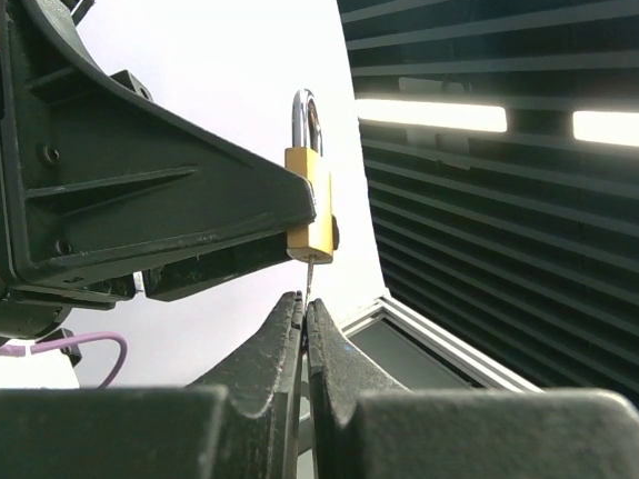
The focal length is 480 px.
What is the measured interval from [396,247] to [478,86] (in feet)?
5.274

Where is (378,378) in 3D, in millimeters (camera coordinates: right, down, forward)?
(10, 24, 82)

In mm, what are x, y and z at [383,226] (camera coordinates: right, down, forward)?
(505, -103, 3803)

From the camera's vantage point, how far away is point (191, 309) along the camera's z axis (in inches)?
31.78

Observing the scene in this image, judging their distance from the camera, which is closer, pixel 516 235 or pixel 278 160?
pixel 278 160

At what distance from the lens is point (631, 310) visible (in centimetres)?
254.5

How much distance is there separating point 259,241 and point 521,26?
245.9 centimetres

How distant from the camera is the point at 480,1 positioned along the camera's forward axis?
2.368 meters

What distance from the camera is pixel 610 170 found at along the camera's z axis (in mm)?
2235

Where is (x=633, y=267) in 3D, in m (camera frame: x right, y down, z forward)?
(1.544, 0.137, 2.366)

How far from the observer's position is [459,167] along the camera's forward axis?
294.8 centimetres

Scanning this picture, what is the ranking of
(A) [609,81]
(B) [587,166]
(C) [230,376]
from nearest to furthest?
(C) [230,376] < (A) [609,81] < (B) [587,166]

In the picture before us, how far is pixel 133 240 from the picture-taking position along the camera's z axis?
0.137m

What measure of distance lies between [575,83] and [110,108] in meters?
2.424

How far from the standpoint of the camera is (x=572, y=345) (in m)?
2.933

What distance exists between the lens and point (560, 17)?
2083 mm

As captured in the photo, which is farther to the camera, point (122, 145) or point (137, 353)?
point (137, 353)

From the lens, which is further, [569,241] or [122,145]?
[569,241]

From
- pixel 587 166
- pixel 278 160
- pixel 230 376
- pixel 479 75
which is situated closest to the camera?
pixel 230 376

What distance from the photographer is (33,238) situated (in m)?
0.128

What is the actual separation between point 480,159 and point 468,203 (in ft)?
1.220

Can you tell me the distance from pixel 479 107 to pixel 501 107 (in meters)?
0.109

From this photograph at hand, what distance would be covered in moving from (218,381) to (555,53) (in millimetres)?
2522
